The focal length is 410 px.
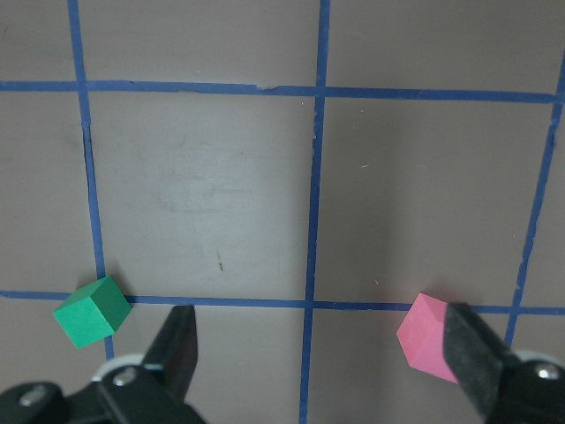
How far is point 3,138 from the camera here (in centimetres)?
42.7

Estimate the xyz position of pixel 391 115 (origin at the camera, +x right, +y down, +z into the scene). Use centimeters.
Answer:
(10.3, -9.7, 41.6)

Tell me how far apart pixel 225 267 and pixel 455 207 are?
0.261 meters

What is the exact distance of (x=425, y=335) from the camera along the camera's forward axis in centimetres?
42.5

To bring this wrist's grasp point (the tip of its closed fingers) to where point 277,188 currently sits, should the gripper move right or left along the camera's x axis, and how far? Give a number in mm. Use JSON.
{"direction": "left", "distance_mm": 24}

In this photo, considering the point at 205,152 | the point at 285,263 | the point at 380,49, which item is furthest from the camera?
the point at 285,263

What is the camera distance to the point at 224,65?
40.5cm

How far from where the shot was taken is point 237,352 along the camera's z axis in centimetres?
49.7

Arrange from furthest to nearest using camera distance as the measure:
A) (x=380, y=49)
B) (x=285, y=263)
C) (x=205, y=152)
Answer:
(x=285, y=263) → (x=205, y=152) → (x=380, y=49)

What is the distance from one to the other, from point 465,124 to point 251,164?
0.223m

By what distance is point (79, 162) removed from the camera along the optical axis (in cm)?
43.4

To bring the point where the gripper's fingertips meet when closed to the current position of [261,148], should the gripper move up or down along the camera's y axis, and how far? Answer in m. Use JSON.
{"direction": "up", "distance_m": 0.103}

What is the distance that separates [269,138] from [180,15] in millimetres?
143

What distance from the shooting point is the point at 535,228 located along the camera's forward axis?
1.473ft

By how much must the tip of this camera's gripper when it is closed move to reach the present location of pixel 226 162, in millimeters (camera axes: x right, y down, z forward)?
(-77, -89, 273)

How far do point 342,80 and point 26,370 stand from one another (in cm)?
50.9

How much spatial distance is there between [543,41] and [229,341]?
46.0 centimetres

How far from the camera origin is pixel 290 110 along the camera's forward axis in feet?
1.366

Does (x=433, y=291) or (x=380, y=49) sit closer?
(x=380, y=49)

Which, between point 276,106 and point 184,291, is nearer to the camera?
point 276,106

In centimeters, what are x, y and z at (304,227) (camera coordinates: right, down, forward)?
(1.6, 1.8, 45.1)

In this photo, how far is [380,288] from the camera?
1.546 ft

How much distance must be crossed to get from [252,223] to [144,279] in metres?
0.143

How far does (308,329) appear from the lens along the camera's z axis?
487mm

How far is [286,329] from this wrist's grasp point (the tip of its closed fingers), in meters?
0.344

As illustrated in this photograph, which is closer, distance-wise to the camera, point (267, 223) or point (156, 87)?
point (156, 87)

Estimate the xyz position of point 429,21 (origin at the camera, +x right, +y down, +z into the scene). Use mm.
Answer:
(133, -180, 392)
